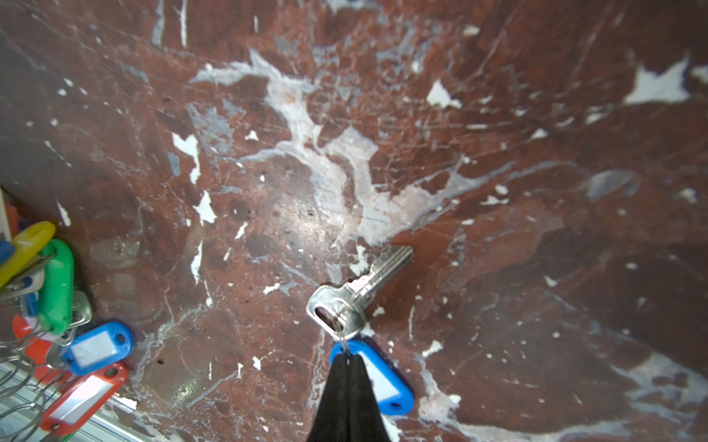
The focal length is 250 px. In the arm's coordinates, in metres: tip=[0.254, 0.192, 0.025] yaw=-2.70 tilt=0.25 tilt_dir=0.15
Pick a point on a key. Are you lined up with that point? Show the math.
Key: at (360, 296)
Spot straight below the gripper: (350, 333)
Gap right in the image ≈ 0.004 m
Gap up in the image ≈ 0.018 m
Image right, in the arm's axes = (cos(yaw), sin(yaw)) = (cos(-2.70), sin(-2.70)) = (-0.904, -0.427)
Image up, in the arm's axes = (-sin(yaw), cos(yaw)) = (0.427, -0.904)
Move = gap right × image right + gap up × image up = 0.004 × (-0.904, -0.427) + 0.018 × (0.427, -0.904) = (0.004, -0.018) m
New position = tip + move = (0.254, 0.192) + (0.004, -0.018) = (0.258, 0.174) m
Length of the move = √(0.004² + (-0.018)²) = 0.018 m
Lined up (within 0.02 m)? 0.018 < 0.02, so yes
